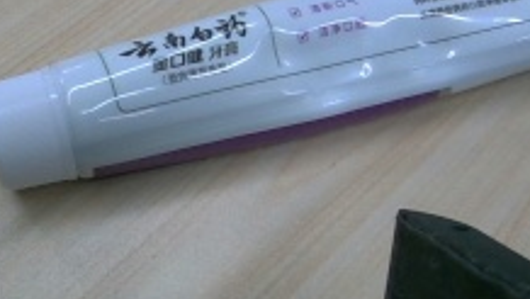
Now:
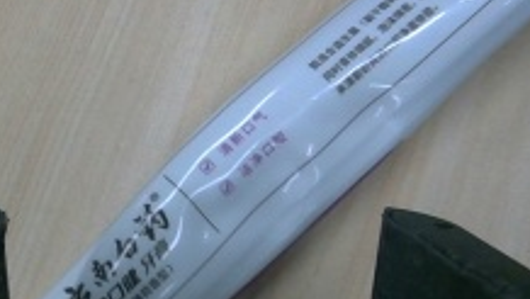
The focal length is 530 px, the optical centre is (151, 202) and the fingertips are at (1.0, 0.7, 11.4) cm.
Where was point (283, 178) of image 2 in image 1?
[347, 58]
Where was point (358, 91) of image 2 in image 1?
[436, 24]
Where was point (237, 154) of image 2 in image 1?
[322, 18]
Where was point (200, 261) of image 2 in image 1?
[256, 77]
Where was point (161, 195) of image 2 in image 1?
[248, 16]
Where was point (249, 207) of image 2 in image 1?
[311, 64]
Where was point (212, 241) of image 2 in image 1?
[272, 70]
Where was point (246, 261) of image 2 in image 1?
[291, 104]
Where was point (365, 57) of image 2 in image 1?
[452, 2]
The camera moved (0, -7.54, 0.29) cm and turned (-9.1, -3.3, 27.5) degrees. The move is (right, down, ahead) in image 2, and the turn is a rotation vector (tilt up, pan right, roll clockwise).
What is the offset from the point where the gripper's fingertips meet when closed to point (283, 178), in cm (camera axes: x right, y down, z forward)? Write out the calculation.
Match in image 1: (347, 58)
Lens distortion: small
With the camera's turn undone = (347, 58) rotated by (9.1, 3.3, -27.5) degrees = (278, -129)
Parallax in y = -129 - 178 = -307 px
Pixels from centre = -129 - 202 = -331 px
Depth = (focal length * move down - pixels from centre * move ahead) / parallax = (530 * (-7.54) - (-331) * 0.29) / (-307) = (-3996.2 - (-95.99)) / (-307) = -3900.21 / (-307) = 12.7 cm
Right of the camera = (x - centre x) * depth / focal length = (283 - 151) * 12.7 / 530 = 3.2 cm
Down from the camera = (y - centre y) * depth / focal length = (178 - 202) * 12.7 / 530 = -0.6 cm
From the fingertips = (right, down, depth) - fingertips = (3.2, -0.6, 12.7) - (1.0, 0.7, 11.4) = (2.2, -1.3, 1.3) cm
If I closed now, would that point be between the fingertips? no
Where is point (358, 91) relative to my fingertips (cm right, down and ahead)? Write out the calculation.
Match in image 1: (436, 24)
Lens distortion: small
With the camera's turn undone = (436, 24) rotated by (9.1, 3.3, -27.5) degrees = (352, -217)
Parallax in y = -217 - 91 = -308 px
Pixels from centre = -217 - 202 = -419 px
Depth = (focal length * move down - pixels from centre * move ahead) / parallax = (530 * (-7.54) - (-419) * 0.29) / (-308) = (-3996.2 - (-121.51)) / (-308) = -3874.69 / (-308) = 12.6 cm
Right of the camera = (x - centre x) * depth / focal length = (358 - 151) * 12.6 / 530 = 4.9 cm
Down from the camera = (y - centre y) * depth / focal length = (91 - 202) * 12.6 / 530 = -2.6 cm
From the fingertips = (right, down, depth) - fingertips = (4.9, -2.6, 12.6) - (1.0, 0.7, 11.4) = (3.9, -3.3, 1.2) cm
If I closed now, would that point be between the fingertips? no
